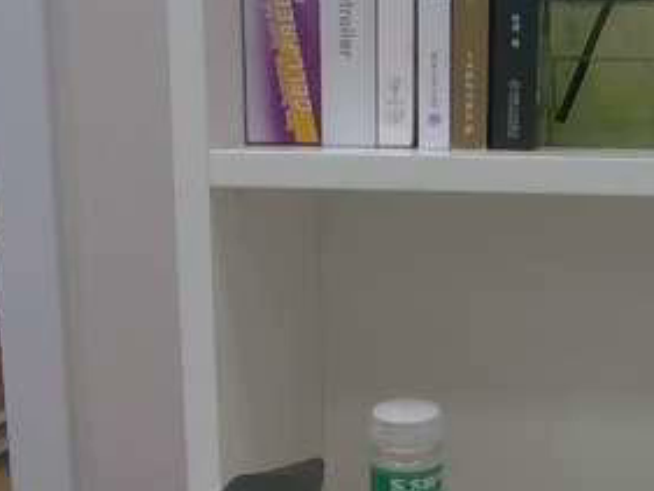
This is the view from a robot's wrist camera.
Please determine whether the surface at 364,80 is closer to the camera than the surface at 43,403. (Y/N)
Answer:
Y.
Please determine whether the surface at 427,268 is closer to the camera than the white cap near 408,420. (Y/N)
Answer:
N.
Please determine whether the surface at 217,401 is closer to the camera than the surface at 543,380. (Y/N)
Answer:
Y.
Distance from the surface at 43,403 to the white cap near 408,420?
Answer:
404 mm.
